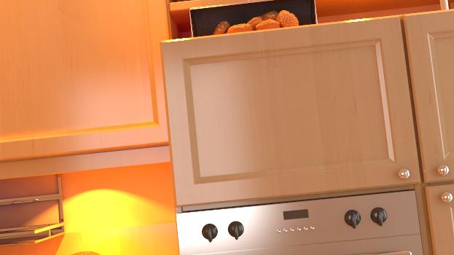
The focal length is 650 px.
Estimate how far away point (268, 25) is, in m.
1.709
